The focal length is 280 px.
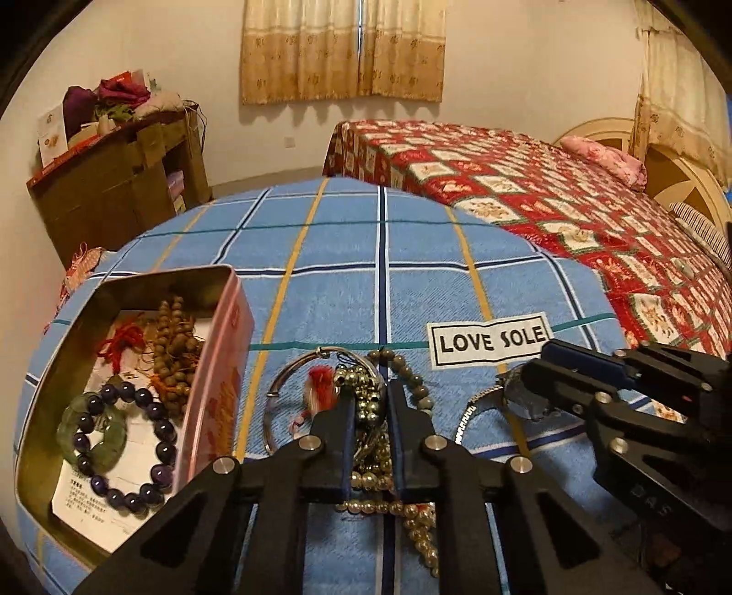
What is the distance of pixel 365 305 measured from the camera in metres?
0.203

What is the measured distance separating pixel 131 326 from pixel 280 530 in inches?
8.34

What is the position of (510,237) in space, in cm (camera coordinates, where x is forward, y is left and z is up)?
(26.3, -14.9, 8.2)

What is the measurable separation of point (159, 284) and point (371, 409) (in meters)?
0.180

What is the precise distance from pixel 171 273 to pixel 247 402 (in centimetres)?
10.8

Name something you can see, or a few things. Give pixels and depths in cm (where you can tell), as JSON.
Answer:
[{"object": "open pink tin", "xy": [220, 366], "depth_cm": 12.9}, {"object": "silver bangle", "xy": [293, 385]}, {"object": "purple bead bracelet", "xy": [124, 440]}]

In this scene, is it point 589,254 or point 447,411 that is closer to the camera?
point 447,411

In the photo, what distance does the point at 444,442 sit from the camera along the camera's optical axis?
0.076 m

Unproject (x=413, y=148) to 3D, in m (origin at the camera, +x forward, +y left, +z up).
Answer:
(0.603, -0.111, 0.411)

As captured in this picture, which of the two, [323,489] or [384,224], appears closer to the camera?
[323,489]

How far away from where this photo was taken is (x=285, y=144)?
1.739 m

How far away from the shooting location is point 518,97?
168.8 centimetres

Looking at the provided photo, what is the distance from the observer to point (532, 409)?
0.419 feet

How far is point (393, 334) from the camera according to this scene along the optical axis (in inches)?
7.33

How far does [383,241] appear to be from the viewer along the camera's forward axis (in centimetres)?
25.5

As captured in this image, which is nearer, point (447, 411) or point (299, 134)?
point (447, 411)

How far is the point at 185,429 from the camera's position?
89 mm

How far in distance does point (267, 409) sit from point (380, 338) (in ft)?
0.276
